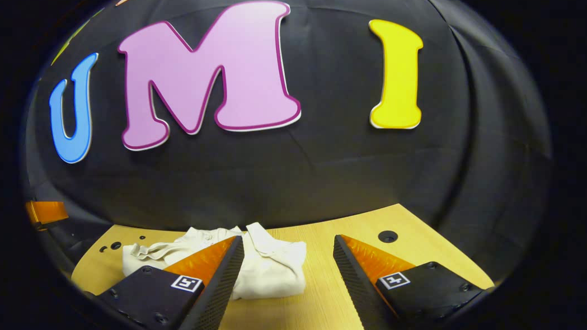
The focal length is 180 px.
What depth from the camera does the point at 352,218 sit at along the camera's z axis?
500 mm

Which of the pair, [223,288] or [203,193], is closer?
[223,288]

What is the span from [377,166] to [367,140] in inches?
3.74

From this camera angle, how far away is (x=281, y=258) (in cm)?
36.3

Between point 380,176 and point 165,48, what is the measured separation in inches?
23.40

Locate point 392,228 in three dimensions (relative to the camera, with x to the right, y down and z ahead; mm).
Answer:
(285, 205, 427)

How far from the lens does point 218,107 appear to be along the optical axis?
0.275 meters

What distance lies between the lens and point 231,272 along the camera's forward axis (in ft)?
0.316

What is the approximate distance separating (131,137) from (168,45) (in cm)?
22.0

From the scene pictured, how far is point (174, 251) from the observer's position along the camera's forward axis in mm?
354

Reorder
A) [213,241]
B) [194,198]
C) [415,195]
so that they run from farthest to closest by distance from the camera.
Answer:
[415,195] > [213,241] > [194,198]

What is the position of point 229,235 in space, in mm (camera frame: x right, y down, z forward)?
(-175, 225, 444)

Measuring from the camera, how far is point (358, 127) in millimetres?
358

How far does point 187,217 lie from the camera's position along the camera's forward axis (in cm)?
41.0

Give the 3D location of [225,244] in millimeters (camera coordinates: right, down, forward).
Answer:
(-54, 73, 124)

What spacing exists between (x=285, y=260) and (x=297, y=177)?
220 millimetres

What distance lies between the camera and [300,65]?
271 millimetres

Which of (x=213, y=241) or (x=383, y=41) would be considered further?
(x=213, y=241)

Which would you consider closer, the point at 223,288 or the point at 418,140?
the point at 223,288

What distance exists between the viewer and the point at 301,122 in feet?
1.071

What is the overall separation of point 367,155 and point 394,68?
24.5 centimetres

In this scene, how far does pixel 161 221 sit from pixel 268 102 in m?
0.495

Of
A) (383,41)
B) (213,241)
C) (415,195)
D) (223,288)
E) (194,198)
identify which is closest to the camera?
(223,288)
